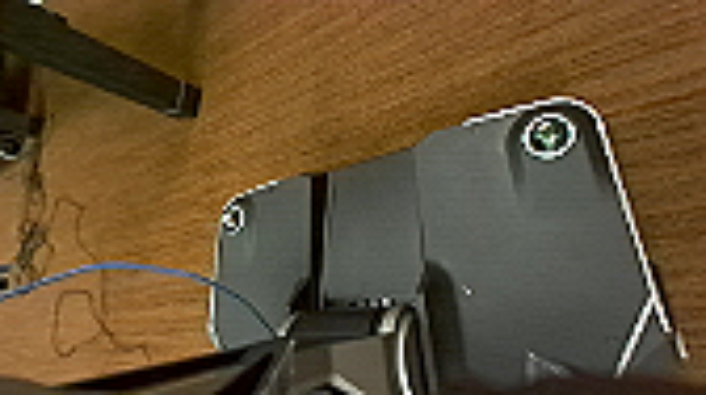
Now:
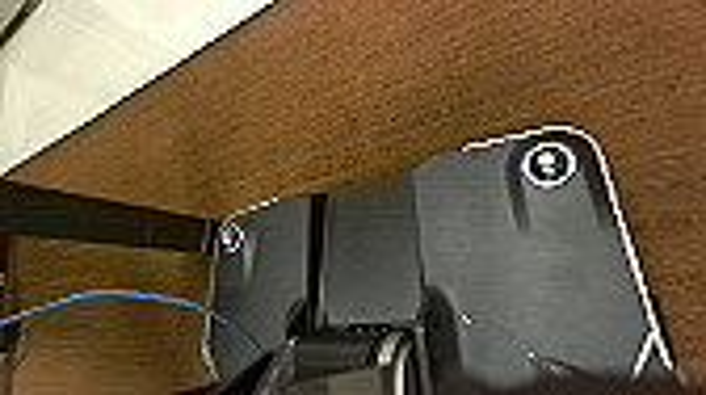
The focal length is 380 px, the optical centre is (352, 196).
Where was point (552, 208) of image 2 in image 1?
[553, 179]
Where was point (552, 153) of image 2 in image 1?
[552, 124]
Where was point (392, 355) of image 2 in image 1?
[394, 327]
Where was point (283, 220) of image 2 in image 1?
[285, 201]
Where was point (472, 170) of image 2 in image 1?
[472, 144]
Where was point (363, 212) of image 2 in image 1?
[364, 190]
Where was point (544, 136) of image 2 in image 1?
[543, 108]
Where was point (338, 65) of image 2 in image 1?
[337, 43]
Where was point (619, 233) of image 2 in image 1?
[619, 201]
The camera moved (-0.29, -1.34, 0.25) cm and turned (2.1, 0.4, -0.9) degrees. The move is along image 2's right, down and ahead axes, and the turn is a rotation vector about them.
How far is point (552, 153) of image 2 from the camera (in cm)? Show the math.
Same point in image 1: (552, 124)
Lens distortion: small
Without the rotation = (552, 124) rotated by (-2.1, -0.4, 0.9) degrees = (548, 142)
Disparity in y = 142 - 153 = -11 px
Pixels from centre = 142 - 196 = -54 px
Depth = (focal length * move down - pixels from centre * move ahead) / disparity = (380 * (-1.34) - (-54) * 0.25) / (-11) = (-509.2 - (-13.5)) / (-11) = -495.7 / (-11) = 45.1 cm
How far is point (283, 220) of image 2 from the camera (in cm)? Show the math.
Same point in image 1: (285, 201)
Lens distortion: small
Without the rotation = (285, 201) rotated by (-2.1, -0.4, 0.9) degrees = (282, 214)
Disparity in y = 214 - 220 = -6 px, too small to triangulate
Depth ≈ 67.0 cm
